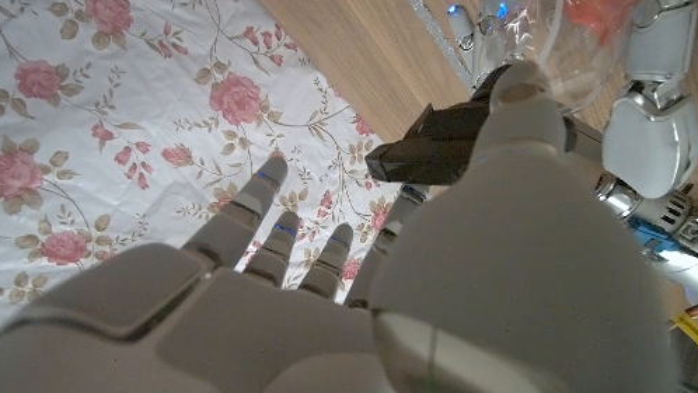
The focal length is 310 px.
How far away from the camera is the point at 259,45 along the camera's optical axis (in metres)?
0.55

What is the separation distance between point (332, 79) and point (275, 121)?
132mm

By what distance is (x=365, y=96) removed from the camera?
593 millimetres

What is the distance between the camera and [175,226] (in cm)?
50.3

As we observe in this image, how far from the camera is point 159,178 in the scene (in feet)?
1.60

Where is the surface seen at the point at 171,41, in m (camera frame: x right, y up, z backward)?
(-0.272, 0.217, -0.481)

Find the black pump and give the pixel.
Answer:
[432, 153]

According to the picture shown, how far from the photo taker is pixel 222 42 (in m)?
0.52

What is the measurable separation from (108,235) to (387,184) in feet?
1.76

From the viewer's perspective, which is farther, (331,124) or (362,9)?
(331,124)

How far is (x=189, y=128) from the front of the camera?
0.50 m

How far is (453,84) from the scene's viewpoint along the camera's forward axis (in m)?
0.46

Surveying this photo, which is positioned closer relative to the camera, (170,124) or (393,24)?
(393,24)

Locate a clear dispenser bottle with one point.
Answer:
(554, 13)

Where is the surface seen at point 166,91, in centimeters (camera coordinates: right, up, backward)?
(-28.2, 14.7, -47.8)

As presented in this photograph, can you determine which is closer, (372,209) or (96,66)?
(96,66)

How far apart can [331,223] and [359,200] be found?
83 mm

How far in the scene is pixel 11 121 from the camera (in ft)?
1.28

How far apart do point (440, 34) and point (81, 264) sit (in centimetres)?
58.0
